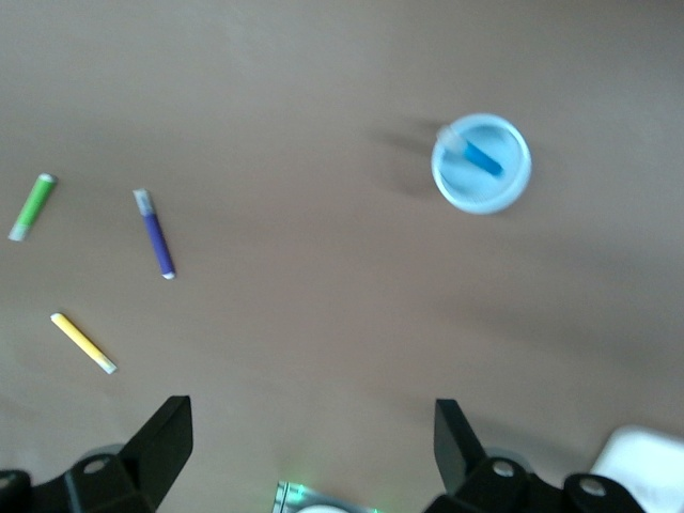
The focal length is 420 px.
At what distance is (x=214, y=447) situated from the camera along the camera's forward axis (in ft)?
2.345

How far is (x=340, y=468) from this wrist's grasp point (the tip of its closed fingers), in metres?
0.589

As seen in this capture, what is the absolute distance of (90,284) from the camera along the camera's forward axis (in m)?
0.653

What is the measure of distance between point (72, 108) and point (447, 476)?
2.158 feet

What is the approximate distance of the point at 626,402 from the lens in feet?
1.811

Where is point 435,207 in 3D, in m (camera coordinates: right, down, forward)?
(0.114, -0.063, 0.518)

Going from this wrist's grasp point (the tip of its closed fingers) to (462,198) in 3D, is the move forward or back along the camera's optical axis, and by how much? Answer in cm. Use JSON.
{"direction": "forward", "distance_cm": 28.8}

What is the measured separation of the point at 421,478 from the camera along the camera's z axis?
2.147 feet

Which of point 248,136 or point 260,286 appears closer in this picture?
point 248,136

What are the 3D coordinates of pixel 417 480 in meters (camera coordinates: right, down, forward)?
(0.116, 0.356, 0.657)

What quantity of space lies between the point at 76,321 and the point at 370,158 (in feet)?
1.824

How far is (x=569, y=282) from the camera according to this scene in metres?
0.516

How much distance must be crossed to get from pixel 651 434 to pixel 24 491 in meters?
0.691

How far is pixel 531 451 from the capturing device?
0.603m

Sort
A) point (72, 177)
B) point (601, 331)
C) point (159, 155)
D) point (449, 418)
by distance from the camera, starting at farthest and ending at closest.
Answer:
1. point (72, 177)
2. point (159, 155)
3. point (601, 331)
4. point (449, 418)

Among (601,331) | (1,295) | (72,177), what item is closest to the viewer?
(601,331)

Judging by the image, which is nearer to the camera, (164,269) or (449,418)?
(449,418)

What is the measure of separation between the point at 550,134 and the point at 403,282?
9.84 inches

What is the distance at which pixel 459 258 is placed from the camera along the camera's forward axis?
20.94 inches

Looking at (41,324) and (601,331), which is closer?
(601,331)

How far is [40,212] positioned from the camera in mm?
627

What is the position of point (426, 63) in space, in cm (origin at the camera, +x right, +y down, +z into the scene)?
(9.4, -22.2, 46.8)

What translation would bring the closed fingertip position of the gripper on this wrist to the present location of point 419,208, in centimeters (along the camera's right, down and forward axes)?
(10.5, -12.2, 35.8)

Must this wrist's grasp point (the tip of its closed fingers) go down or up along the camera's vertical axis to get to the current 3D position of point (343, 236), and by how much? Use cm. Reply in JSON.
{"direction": "up", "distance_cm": 8.8}

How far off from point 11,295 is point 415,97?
72.2cm

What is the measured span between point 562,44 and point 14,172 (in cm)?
75.6

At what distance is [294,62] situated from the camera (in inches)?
19.44
